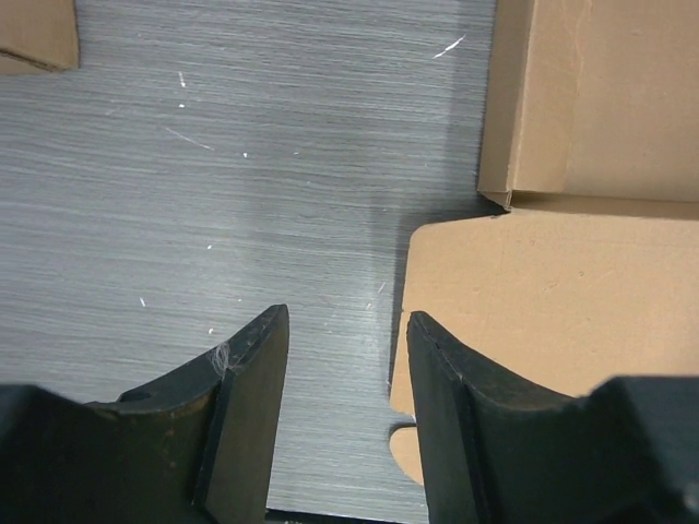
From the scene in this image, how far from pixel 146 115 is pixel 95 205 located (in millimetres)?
78

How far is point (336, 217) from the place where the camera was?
313 millimetres

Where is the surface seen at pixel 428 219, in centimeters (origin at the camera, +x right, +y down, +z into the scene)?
(5.7, -3.2, 31.1)

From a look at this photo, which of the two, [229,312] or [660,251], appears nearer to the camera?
[660,251]

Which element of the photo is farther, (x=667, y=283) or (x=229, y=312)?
(x=229, y=312)

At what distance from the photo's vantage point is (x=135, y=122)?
0.303m

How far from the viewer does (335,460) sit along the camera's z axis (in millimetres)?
348

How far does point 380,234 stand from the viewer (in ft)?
1.031

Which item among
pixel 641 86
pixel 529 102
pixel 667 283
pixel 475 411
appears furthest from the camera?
pixel 641 86

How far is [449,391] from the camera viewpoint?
86mm

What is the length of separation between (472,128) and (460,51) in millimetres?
52

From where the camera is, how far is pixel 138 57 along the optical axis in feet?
0.969

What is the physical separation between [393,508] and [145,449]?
1.177 ft

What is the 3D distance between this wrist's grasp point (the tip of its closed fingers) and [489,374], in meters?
0.069

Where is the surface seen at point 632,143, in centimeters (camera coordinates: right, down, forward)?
(19.9, -8.5, 29.8)

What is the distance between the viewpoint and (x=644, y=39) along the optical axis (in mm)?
286

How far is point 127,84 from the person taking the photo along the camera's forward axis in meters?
0.299

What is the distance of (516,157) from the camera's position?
0.806ft

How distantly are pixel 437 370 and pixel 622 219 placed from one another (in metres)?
0.220

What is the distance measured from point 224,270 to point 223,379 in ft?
0.812

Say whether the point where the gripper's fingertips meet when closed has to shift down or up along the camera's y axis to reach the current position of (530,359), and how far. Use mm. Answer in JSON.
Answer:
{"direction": "down", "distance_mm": 49}

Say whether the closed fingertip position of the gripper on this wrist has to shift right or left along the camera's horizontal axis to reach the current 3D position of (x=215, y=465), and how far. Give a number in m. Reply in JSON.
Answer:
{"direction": "left", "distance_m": 0.021}

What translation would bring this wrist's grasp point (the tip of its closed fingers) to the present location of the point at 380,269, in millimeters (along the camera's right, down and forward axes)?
(25, -13, 169)

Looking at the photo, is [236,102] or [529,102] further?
[236,102]

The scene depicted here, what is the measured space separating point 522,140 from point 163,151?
0.794 ft

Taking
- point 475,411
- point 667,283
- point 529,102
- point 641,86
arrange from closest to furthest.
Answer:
point 475,411 < point 529,102 < point 667,283 < point 641,86

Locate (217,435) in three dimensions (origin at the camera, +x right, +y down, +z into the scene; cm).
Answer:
(-2.3, 2.9, 7.3)
